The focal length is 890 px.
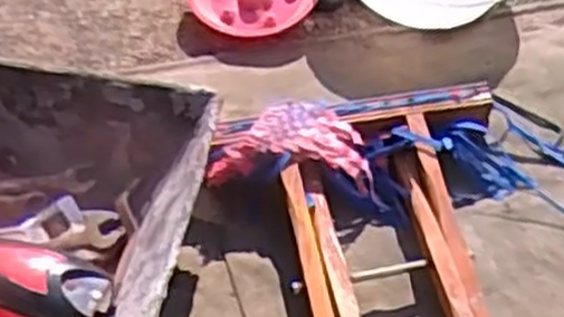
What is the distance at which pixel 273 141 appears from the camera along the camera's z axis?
2.937 ft

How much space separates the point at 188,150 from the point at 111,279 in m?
0.138

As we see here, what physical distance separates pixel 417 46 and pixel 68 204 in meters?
0.439

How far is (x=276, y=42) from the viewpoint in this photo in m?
1.069

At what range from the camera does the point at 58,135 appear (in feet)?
3.000

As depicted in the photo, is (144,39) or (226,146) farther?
(144,39)

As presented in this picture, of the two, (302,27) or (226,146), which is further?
(302,27)

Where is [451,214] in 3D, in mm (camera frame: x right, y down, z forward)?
(168, 56, 869)

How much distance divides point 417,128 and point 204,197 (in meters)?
0.225

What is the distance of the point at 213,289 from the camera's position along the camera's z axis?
2.820 feet

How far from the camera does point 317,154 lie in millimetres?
894

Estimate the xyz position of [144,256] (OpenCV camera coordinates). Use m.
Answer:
(-0.120, 0.087, 0.799)

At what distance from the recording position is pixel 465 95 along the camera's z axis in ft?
2.976

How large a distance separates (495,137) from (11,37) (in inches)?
23.27

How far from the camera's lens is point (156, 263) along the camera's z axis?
0.770 metres

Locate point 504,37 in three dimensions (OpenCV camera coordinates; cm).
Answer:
(26.8, -14.7, 105.6)

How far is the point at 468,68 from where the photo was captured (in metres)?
1.022

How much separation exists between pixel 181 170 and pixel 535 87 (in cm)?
42.3

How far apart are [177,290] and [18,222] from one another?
6.80 inches

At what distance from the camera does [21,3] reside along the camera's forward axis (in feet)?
3.782

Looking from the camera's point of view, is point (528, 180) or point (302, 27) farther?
point (302, 27)
